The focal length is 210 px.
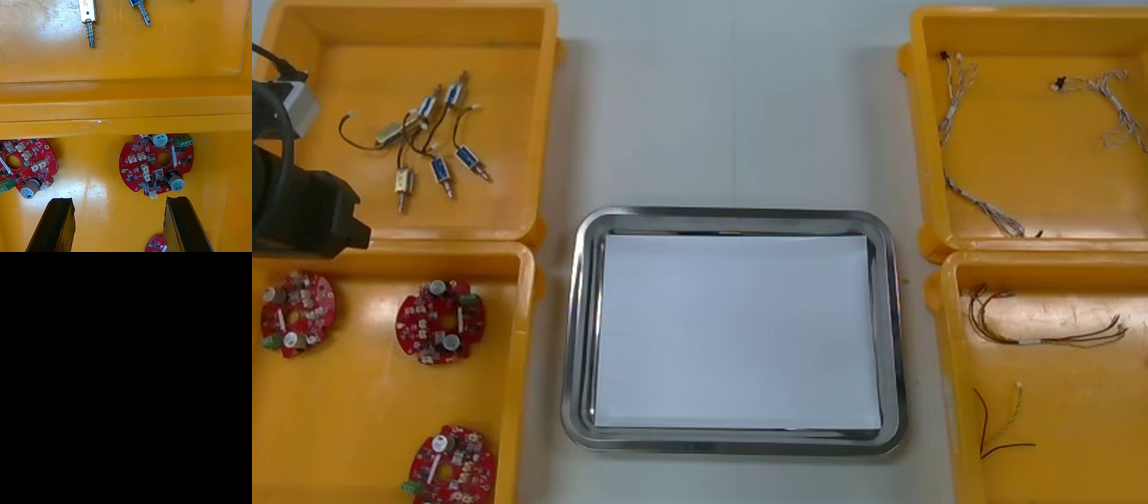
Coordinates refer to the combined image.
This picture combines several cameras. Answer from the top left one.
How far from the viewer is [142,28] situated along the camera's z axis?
0.650 ft

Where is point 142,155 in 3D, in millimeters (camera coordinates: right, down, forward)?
(19, 32, 230)

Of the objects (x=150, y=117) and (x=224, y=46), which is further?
(x=224, y=46)

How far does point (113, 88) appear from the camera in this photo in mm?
189

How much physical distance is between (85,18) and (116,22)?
0.03m

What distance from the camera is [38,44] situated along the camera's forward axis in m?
0.20

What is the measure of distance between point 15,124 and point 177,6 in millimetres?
183

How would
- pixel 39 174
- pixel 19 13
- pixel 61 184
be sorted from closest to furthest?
pixel 19 13 → pixel 39 174 → pixel 61 184

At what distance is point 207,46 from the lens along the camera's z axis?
0.684ft

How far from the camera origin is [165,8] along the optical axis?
19.2cm

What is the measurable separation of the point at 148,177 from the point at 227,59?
0.15m

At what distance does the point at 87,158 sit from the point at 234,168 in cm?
18.0

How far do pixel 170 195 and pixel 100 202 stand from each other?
0.09 m

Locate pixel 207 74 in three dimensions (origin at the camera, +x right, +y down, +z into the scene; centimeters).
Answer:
(8.8, -5.6, 21.9)

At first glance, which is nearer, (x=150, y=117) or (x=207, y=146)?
(x=150, y=117)

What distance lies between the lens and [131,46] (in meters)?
0.20

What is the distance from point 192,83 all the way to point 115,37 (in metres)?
0.09

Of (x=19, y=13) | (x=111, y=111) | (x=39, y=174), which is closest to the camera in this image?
(x=111, y=111)

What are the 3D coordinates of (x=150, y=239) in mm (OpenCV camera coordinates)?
(34, 158, 303)

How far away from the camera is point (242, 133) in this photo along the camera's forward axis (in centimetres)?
23.9

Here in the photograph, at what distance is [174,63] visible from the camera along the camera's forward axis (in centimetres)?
21.3

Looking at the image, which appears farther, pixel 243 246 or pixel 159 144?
pixel 243 246

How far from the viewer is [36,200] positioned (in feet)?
0.88
